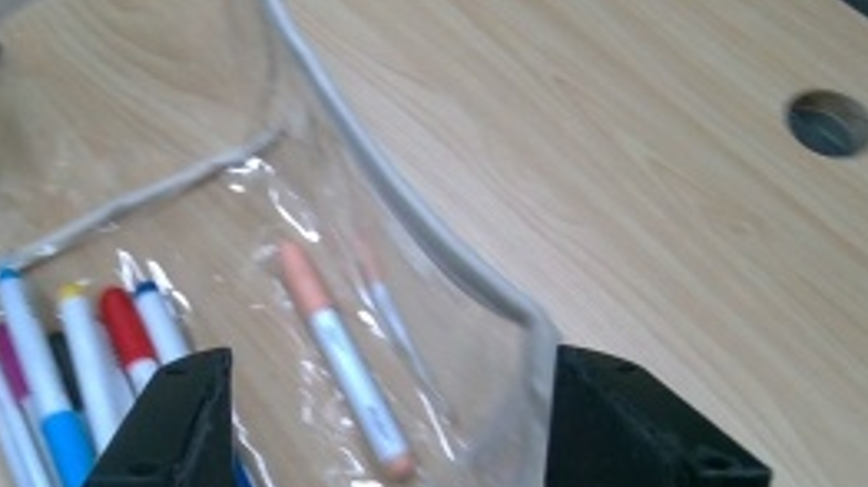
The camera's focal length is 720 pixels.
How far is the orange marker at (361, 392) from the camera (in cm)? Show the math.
Physical size ≈ 13.4 cm
Opposite edges: (284, 242), (404, 475)
Apparent size = √((404 - 284)² + (475 - 242)²) = 262 px
Distance from the camera = focal length × physical size / apparent size = 720 × 13.4 / 262 = 36.8 cm
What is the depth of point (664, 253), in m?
0.38
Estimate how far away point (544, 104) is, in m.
0.42
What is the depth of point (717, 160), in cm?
40.2
